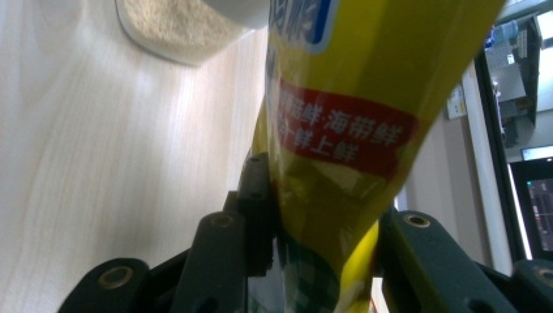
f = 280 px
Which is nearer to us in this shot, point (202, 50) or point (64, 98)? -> Point (64, 98)
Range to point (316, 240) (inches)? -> 2.6 in
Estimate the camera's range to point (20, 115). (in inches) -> 5.3 in
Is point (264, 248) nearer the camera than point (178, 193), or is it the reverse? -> Point (264, 248)
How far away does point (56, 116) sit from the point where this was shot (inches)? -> 5.8 in
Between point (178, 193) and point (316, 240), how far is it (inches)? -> 6.0 in
